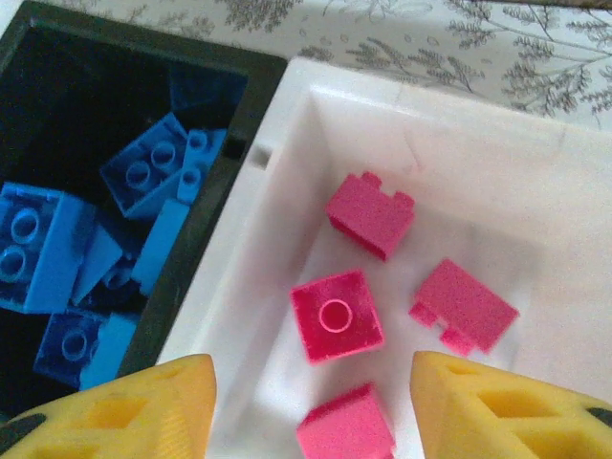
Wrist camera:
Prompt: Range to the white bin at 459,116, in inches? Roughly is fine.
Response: Estimated at 4 in.

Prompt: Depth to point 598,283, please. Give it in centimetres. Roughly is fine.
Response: I'd say 12 cm.

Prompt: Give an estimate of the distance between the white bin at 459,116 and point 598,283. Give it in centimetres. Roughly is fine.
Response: roughly 8 cm

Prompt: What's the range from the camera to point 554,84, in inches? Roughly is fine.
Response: Approximately 7 in.

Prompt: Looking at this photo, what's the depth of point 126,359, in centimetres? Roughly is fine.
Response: I'd estimate 11 cm.

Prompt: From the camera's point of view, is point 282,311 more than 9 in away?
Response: no

